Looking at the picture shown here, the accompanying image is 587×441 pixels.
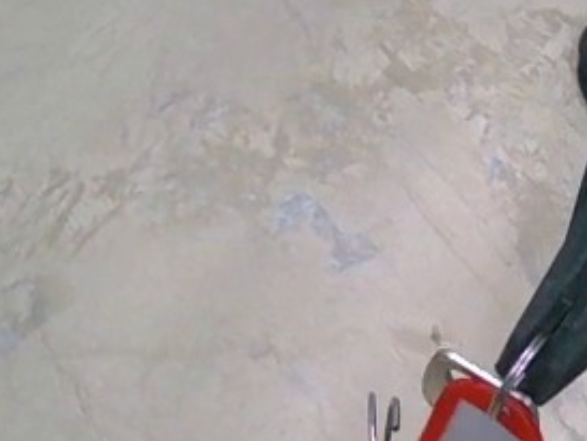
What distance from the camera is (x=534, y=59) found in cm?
60.5

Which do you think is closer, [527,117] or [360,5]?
[527,117]

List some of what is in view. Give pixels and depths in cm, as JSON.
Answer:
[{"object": "red-tagged key", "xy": [476, 433], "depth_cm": 15.6}]

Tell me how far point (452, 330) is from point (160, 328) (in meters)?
0.14

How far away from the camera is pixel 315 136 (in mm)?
530

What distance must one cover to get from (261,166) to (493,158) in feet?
0.45

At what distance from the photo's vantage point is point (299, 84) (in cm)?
55.5

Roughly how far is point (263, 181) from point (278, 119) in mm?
48

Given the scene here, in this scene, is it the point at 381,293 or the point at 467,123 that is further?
the point at 467,123

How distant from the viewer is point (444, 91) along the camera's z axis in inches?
22.50

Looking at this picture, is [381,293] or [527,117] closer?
[381,293]

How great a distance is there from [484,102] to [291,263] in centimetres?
18.1

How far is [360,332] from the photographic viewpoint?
45.3 cm

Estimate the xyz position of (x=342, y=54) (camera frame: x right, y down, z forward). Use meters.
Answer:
(0.032, -0.099, 0.577)

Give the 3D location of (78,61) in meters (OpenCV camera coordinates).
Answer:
(-0.114, -0.084, 0.540)

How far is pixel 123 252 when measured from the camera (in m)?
0.46

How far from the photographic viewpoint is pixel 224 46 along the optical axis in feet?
1.86

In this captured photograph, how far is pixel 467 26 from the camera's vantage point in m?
0.61
